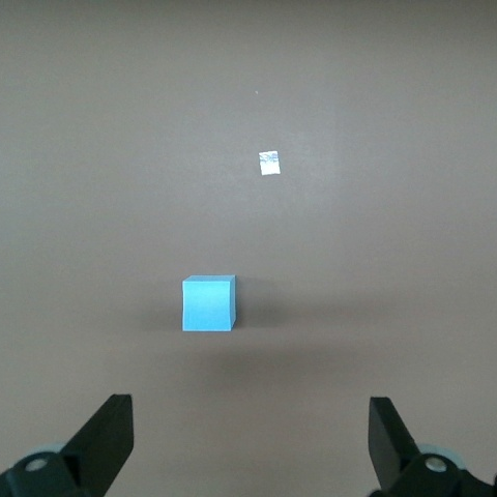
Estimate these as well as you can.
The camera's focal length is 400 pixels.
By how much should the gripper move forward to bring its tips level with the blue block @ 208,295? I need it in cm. 31.9 centimetres
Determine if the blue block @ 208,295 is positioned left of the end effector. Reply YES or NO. YES
